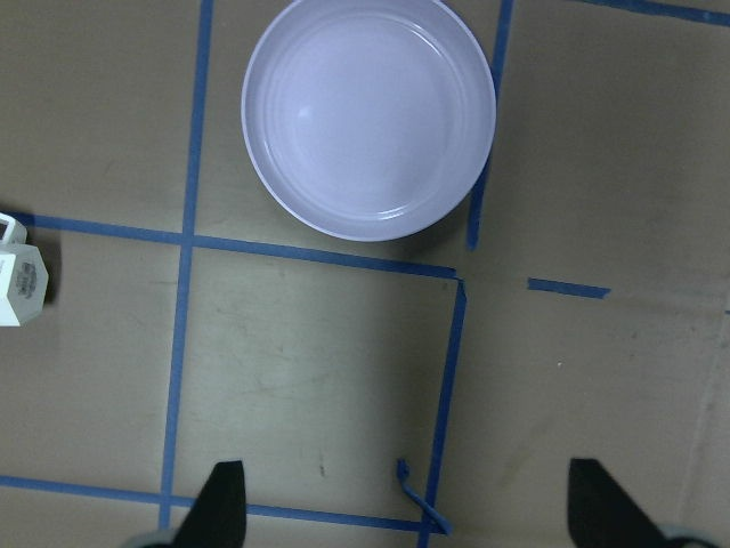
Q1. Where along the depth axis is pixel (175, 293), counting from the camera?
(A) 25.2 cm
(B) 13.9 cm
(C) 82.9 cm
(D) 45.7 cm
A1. D

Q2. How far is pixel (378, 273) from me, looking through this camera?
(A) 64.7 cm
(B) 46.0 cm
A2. B

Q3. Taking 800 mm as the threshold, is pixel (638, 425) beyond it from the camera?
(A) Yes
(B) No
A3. B

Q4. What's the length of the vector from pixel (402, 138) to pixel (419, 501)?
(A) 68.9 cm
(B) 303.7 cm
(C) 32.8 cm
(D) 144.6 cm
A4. C

